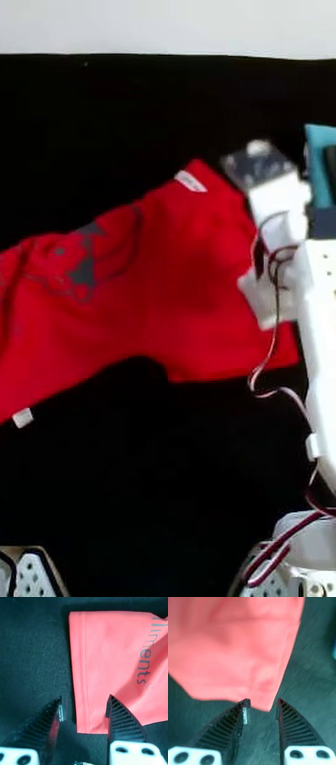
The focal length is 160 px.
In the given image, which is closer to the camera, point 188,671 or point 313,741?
point 313,741

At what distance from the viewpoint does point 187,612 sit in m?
0.170

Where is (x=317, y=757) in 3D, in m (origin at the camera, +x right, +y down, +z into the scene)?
(0.031, 0.037, 0.074)

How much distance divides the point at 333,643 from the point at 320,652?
1.7cm

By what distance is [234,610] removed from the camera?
166 millimetres

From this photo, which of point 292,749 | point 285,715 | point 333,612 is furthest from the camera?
point 333,612

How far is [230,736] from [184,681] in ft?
0.409

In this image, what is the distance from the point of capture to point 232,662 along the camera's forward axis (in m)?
0.184

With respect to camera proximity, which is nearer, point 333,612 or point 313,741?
point 313,741

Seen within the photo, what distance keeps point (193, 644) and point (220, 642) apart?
0.098 feet

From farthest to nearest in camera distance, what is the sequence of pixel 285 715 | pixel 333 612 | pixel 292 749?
pixel 333 612, pixel 285 715, pixel 292 749

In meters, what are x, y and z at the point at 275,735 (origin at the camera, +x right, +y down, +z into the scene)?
(0.032, 0.073, 0.212)

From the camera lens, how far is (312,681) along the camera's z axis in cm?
18.8

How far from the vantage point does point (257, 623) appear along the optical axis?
6.69 inches

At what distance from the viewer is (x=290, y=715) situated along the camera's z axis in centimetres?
10.5

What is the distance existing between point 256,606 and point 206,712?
13.7 centimetres

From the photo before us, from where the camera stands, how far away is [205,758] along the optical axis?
0.248 ft

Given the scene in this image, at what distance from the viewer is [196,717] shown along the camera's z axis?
0.675 ft

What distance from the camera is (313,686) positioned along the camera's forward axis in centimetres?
19.0

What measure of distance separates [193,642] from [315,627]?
5.28 inches

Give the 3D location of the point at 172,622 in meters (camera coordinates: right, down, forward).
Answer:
(-0.083, -0.062, 0.173)

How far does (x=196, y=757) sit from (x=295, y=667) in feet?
0.468
